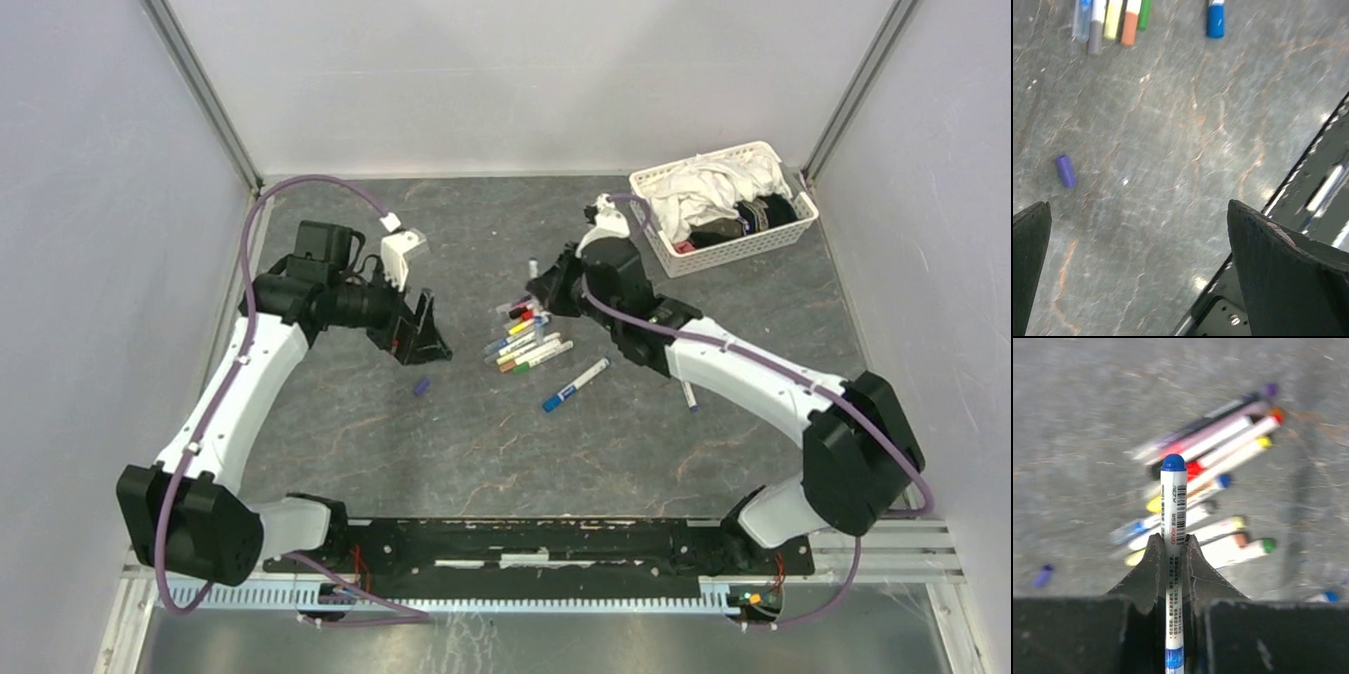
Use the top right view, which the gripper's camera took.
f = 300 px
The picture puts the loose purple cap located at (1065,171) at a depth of two hundred ninety-four millimetres.
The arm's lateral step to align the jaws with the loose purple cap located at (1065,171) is seventy-one millimetres to the left.
